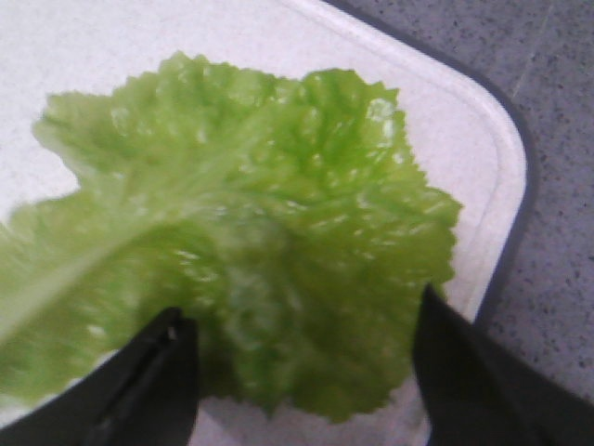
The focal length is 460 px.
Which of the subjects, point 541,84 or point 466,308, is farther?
point 541,84

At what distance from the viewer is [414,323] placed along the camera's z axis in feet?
0.412

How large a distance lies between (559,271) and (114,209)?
151 millimetres

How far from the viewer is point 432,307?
0.352 ft

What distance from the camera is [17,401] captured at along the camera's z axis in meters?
0.123

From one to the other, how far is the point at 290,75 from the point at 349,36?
30 millimetres

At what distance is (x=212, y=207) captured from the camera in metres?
0.126

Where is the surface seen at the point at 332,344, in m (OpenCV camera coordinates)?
(0.010, 0.035, 0.120)

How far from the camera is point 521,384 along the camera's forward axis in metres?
0.075

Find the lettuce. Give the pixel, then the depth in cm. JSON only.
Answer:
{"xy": [241, 242], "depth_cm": 12.0}

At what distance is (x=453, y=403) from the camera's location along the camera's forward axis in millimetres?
92

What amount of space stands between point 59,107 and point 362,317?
0.371ft

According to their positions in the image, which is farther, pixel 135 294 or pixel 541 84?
pixel 541 84

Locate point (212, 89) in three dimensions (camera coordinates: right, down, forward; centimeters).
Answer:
(-2.8, -4.2, 15.6)

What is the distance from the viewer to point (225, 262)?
4.70 inches

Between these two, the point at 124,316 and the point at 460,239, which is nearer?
the point at 124,316

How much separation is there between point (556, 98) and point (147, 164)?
0.540ft

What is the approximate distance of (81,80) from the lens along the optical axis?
0.156 metres
